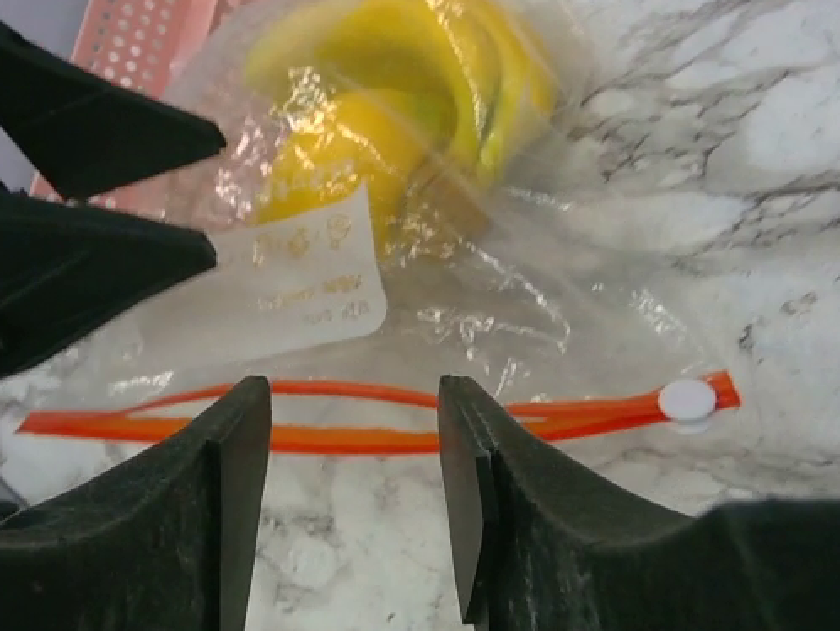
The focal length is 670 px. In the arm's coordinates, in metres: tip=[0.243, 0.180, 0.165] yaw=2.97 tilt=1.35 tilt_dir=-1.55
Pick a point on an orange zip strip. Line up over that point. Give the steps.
Orange zip strip: pixel (559, 420)
Going straight down, the gripper lands at: (622, 464)
Gap right in the picture: about 0.003 m
Gap up in the picture: about 0.008 m
Picture right, in the arm's axes = (cos(yaw), sin(yaw)) = (cos(2.97), sin(2.97)) = (-0.985, 0.171)
Picture up, in the arm's axes = (-sin(yaw), cos(yaw)) = (-0.171, -0.985)
Move = gap right * picture right + gap up * picture up = 0.003 * (-0.985, 0.171) + 0.008 * (-0.171, -0.985) = (-0.004, -0.007) m
Target = tip + move = (0.243, 0.180) + (-0.004, -0.007) = (0.239, 0.173) m
Length of the move = sqrt((-0.004)^2 + (-0.007)^2) = 0.008 m
Lined up before the move (within 0.02 m)? 0.008 < 0.02, so yes
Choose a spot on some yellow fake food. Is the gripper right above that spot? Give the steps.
Yellow fake food: pixel (405, 78)
Going straight down, the gripper lands at: (622, 464)
Gap right in the picture: about -0.048 m
Gap up in the picture: about 0.172 m
Picture right, in the arm's axes = (cos(yaw), sin(yaw)) = (cos(2.97), sin(2.97)) = (-0.985, 0.171)
Picture up, in the arm's axes = (-sin(yaw), cos(yaw)) = (-0.171, -0.985)
Move = gap right * picture right + gap up * picture up = -0.048 * (-0.985, 0.171) + 0.172 * (-0.171, -0.985) = (0.018, -0.178) m
Target = tip + move = (0.243, 0.180) + (0.018, -0.178) = (0.261, 0.002) m
Length of the move = sqrt(0.018^2 + (-0.178)^2) = 0.179 m
Lined up (within 0.02 m)? 0.179 >= 0.02, so no
